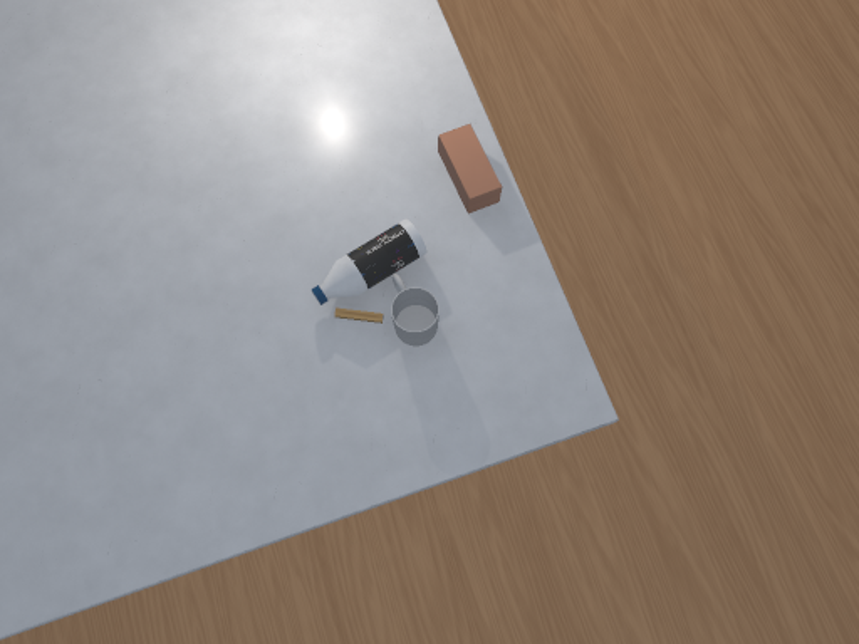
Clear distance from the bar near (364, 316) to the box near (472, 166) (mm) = 229 millimeters
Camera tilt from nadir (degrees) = 18 degrees
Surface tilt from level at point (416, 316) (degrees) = 1 degree
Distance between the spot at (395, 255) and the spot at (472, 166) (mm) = 205 millimeters
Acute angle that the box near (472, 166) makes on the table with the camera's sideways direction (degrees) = 67 degrees
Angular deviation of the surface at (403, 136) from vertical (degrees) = 90 degrees
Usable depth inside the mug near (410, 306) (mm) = 73 millimeters
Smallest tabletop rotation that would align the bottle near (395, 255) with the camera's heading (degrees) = 57 degrees
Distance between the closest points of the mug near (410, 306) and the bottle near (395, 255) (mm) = 9 millimeters
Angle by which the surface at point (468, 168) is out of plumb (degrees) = 90 degrees
